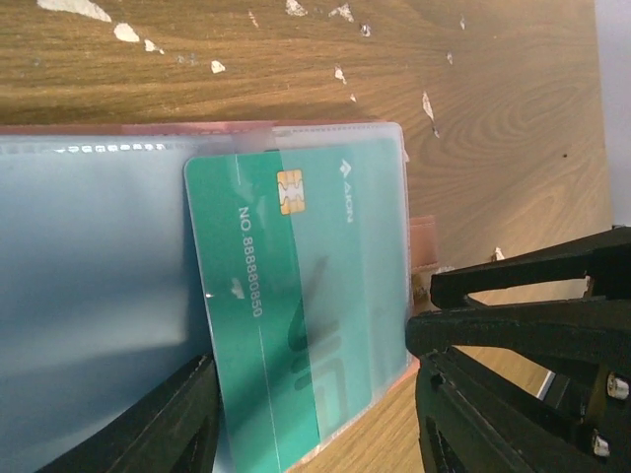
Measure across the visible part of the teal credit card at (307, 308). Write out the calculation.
Physical size ≈ 8.4 cm
Edges: (292, 150), (320, 441)
Apparent size = √((320 - 292)² + (441 - 150)²) = 292 px
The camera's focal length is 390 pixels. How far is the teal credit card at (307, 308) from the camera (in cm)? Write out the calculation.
Distance = focal length · physical size / apparent size = 390 · 8.4 / 292 = 11.2 cm
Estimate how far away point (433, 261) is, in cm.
16.6
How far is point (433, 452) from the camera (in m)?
0.085
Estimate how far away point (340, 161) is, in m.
0.113
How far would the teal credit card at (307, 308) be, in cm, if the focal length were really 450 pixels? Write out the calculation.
Distance = focal length · physical size / apparent size = 450 · 8.4 / 292 = 12.9 cm
